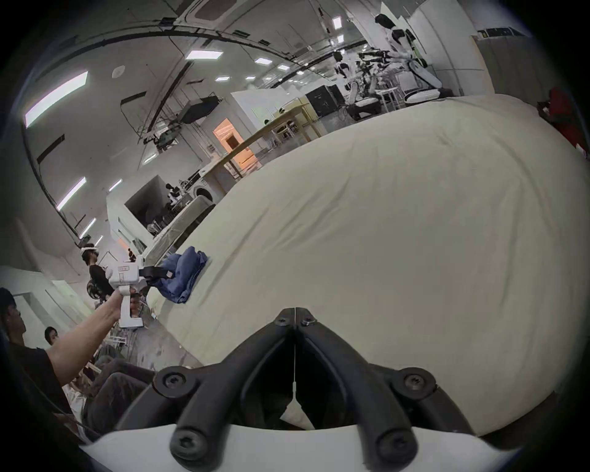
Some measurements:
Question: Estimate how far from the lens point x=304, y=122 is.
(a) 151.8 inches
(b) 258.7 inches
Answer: b

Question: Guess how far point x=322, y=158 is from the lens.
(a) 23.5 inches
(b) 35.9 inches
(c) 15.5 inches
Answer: a

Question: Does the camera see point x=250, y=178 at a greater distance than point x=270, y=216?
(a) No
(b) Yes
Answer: b

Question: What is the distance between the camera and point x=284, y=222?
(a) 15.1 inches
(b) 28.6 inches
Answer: a

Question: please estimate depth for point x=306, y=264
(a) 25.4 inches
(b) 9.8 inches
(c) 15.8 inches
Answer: b

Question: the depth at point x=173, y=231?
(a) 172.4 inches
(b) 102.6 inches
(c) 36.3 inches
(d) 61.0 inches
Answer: d

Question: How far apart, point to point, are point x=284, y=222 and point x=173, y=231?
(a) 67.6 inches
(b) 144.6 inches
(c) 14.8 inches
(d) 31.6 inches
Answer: a

